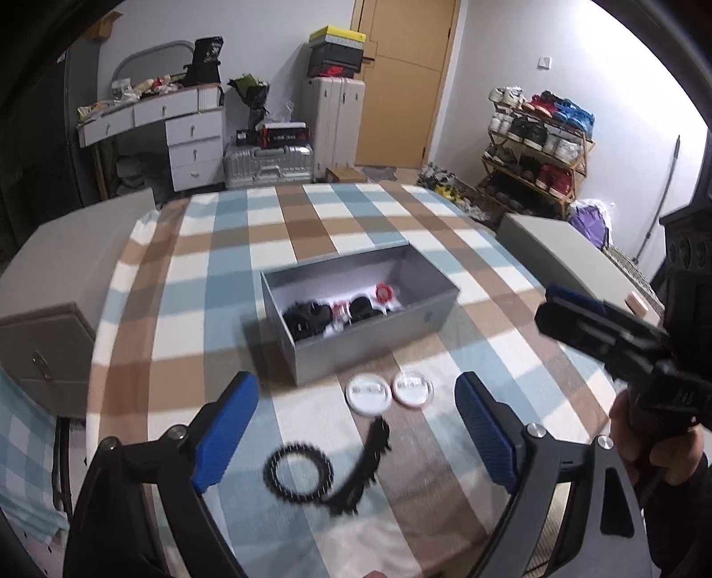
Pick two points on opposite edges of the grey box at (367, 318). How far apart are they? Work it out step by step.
True span ~ 11.3 cm
Opposite edges: (345, 255), (381, 355)
Apparent span = sqrt((381 - 345)**2 + (355 - 255)**2) = 106 px
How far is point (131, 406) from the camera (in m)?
0.183
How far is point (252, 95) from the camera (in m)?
1.251
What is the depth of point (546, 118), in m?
0.952
